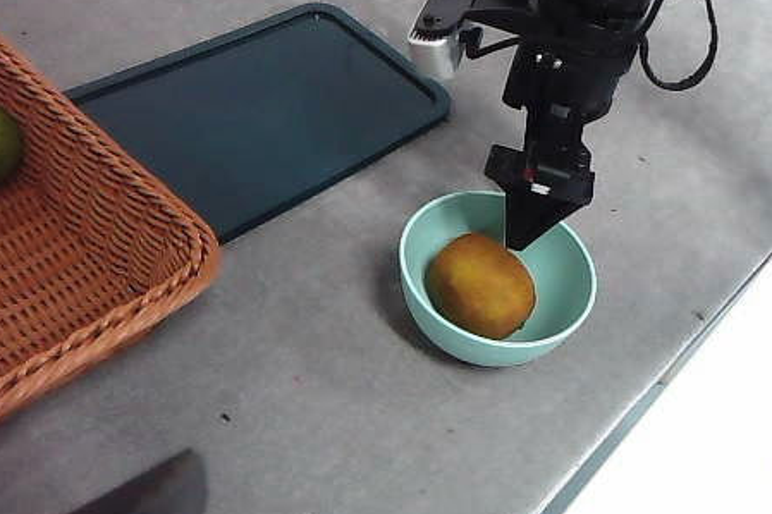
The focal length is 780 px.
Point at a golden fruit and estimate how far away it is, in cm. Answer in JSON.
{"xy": [482, 284], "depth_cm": 45.8}
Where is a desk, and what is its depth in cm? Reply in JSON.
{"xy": [329, 452], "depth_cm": 41.7}
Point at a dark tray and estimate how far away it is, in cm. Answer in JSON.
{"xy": [262, 107], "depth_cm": 56.8}
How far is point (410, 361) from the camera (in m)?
0.466
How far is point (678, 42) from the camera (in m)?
0.774
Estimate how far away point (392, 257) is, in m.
0.515
